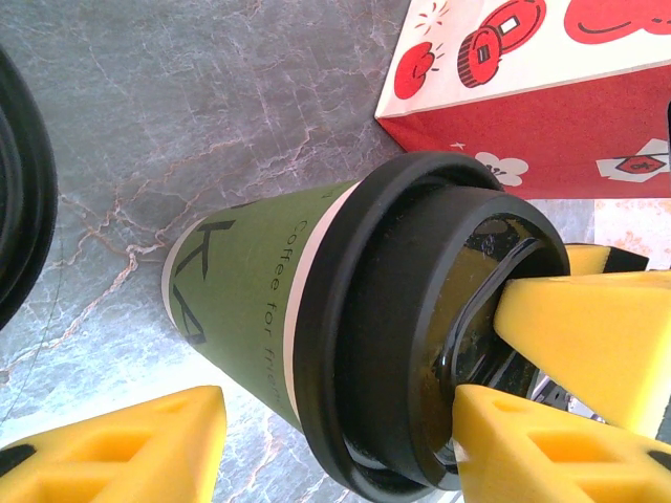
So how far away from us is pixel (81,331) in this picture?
~14.6 cm.

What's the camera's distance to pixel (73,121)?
~14.0 cm.

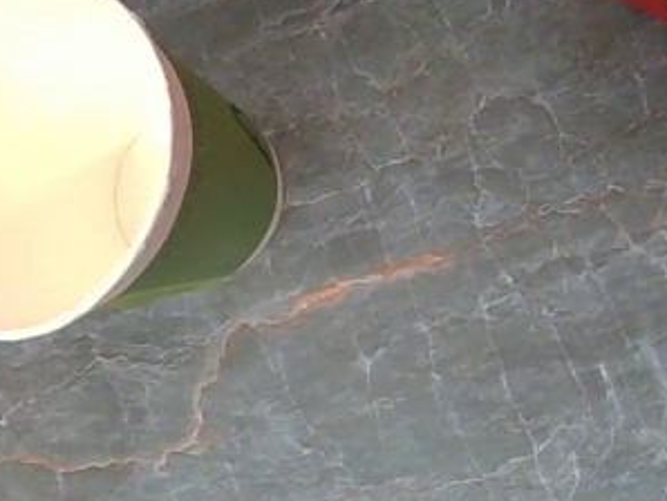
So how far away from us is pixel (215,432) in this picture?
~29.4 cm.

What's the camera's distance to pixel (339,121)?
~28.7 cm.

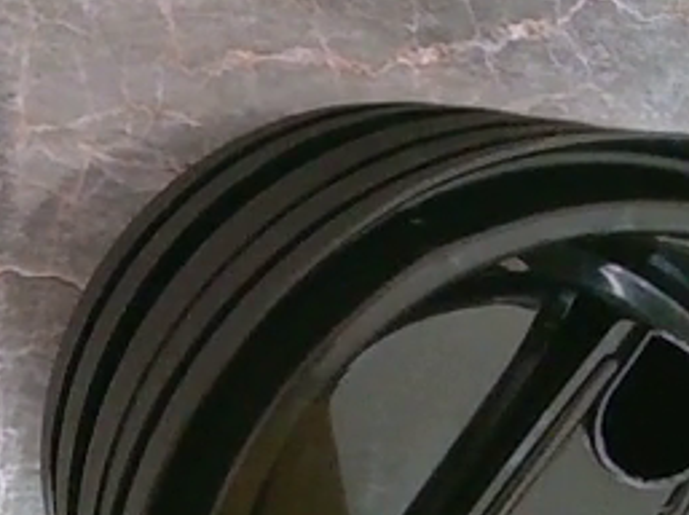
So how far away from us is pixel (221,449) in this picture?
~8.7 cm.

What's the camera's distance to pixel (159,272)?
~11.3 cm.

